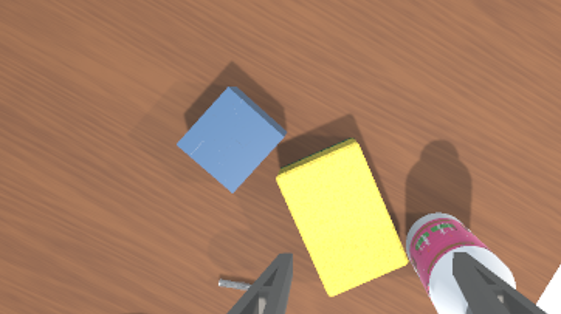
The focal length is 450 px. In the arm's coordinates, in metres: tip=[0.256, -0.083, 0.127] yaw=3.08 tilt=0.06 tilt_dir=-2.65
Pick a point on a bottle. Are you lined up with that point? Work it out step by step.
Bottle: pixel (436, 266)
Going straight down, the gripper lands at: (340, 159)
Offset right in the image ≈ 0.060 m
Offset up in the image ≈ -0.064 m
Image right, in the arm's axes = (cos(yaw), sin(yaw)) = (cos(3.08), sin(3.08)) = (-0.998, 0.062)
Image up, in the arm's axes = (-sin(yaw), cos(yaw)) = (-0.062, -0.998)
Move = offset right × image right + offset up × image up = 0.060 × (-0.998, 0.062) + (-0.064) × (-0.062, -0.998) = (-0.056, 0.068) m
Target = tip + move = (0.256, -0.083) + (-0.056, 0.068) = (0.200, -0.015) m
Length of the move = √((-0.056)² + 0.068²) = 0.088 m
Lined up (within 0.02 m)? 0.088 ≥ 0.02, so no
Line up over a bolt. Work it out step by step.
Bolt: pixel (234, 285)
Going straight down, the gripper lands at: (340, 159)
Offset right in the image ≈ -0.085 m
Offset up in the image ≈ -0.107 m
Image right, in the arm's axes = (cos(yaw), sin(yaw)) = (cos(3.08), sin(3.08)) = (-0.998, 0.062)
Image up, in the arm's axes = (-sin(yaw), cos(yaw)) = (-0.062, -0.998)
Move = offset right × image right + offset up × image up = -0.085 × (-0.998, 0.062) + (-0.107) × (-0.062, -0.998) = (0.091, 0.102) m
Target = tip + move = (0.256, -0.083) + (0.091, 0.102) = (0.347, 0.019) m
Length of the move = √(0.091² + 0.102²) = 0.137 m
Lined up before moving (within 0.02 m)? 0.137 ≥ 0.02, so no
